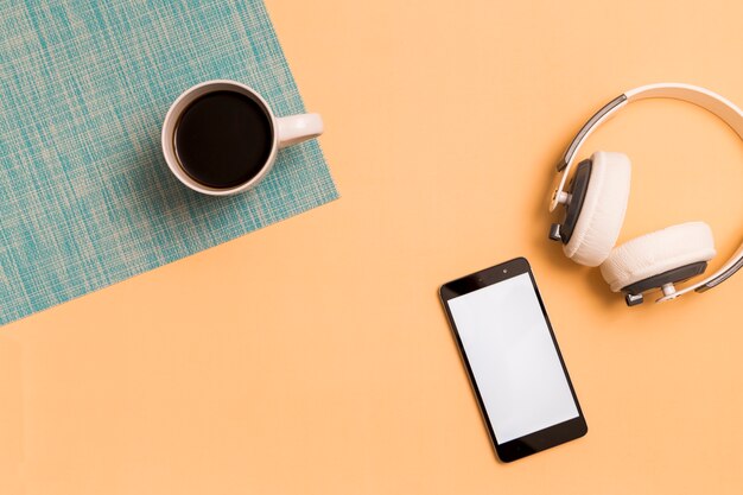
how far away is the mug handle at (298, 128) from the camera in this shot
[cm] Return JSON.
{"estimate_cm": 66.2}
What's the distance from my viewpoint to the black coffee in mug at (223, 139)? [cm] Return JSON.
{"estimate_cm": 68.6}
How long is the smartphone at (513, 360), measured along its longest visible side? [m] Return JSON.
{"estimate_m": 0.154}
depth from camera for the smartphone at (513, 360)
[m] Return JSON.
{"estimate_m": 0.779}
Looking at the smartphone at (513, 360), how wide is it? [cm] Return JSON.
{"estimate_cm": 7.6}
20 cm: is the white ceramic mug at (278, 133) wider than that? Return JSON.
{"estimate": false}
